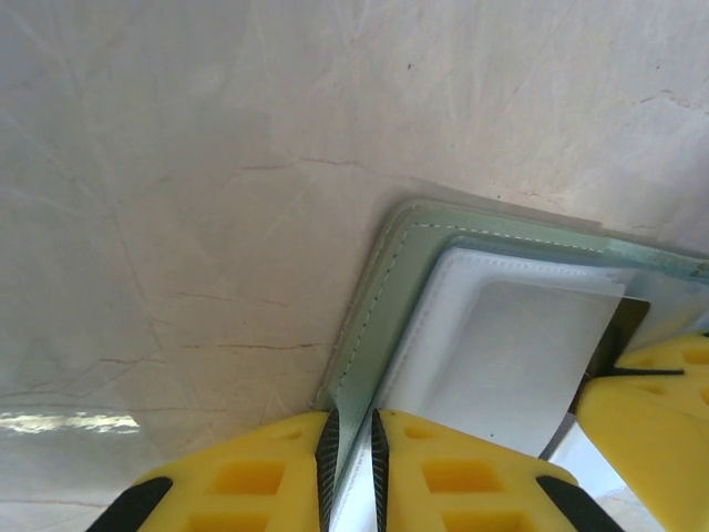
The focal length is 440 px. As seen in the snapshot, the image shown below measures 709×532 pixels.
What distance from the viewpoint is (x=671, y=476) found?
3.69 inches

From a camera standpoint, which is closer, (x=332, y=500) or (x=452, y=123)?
(x=452, y=123)

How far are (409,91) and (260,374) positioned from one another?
0.054 meters

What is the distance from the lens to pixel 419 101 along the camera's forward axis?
64mm

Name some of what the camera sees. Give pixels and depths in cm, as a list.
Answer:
- desk (166,166): 5.5 cm

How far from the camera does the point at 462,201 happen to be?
7.7cm

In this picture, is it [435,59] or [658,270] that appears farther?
[658,270]

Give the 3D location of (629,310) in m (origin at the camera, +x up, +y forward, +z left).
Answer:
(-0.011, 0.110, -0.072)

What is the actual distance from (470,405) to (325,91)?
77 millimetres

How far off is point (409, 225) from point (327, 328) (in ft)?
0.078

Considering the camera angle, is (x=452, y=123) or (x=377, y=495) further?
(x=377, y=495)

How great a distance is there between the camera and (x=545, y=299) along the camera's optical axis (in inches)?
3.65

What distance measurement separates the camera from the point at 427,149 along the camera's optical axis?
2.70 inches

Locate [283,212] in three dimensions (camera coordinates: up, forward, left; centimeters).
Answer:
(0.8, 6.4, 1.0)

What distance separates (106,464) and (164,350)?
26mm

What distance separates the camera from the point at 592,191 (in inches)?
3.54

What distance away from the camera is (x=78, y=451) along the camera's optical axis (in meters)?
0.072

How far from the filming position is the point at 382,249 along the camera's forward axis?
7.4 cm
